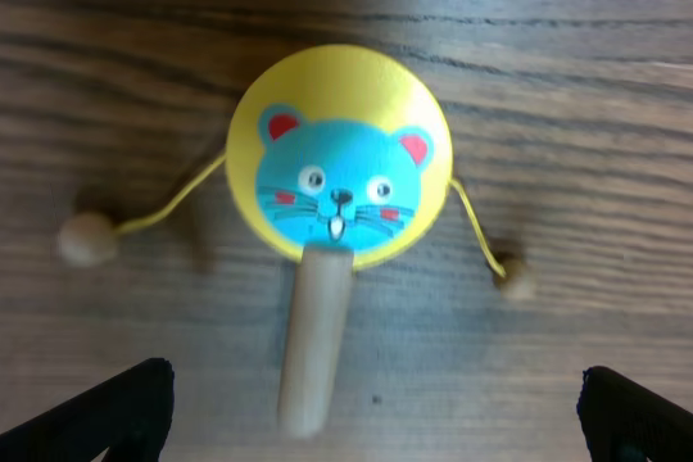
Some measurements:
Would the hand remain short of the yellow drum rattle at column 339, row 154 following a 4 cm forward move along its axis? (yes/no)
no
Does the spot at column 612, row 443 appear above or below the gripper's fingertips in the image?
below
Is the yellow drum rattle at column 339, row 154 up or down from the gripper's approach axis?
up
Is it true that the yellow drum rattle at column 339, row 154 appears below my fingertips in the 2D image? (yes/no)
no
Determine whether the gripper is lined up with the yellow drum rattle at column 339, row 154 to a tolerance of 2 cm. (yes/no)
no
